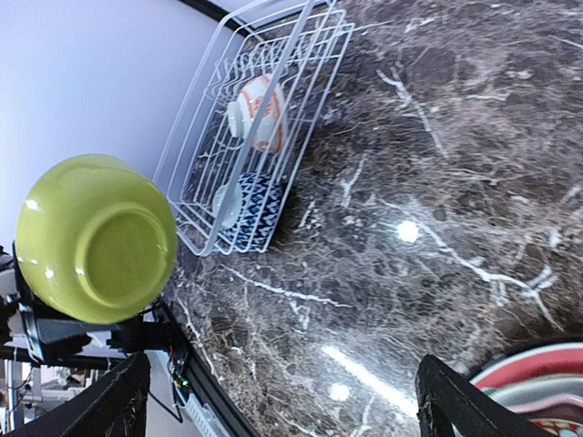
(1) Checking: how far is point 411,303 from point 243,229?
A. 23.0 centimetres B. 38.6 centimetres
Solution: A.
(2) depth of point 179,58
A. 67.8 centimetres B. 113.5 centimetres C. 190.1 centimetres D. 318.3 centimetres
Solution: A.
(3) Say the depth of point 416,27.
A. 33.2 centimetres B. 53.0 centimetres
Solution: A.
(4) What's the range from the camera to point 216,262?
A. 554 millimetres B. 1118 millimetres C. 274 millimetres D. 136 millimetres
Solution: A.
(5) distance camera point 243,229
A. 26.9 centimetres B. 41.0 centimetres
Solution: B.
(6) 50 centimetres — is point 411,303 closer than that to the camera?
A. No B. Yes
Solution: B.
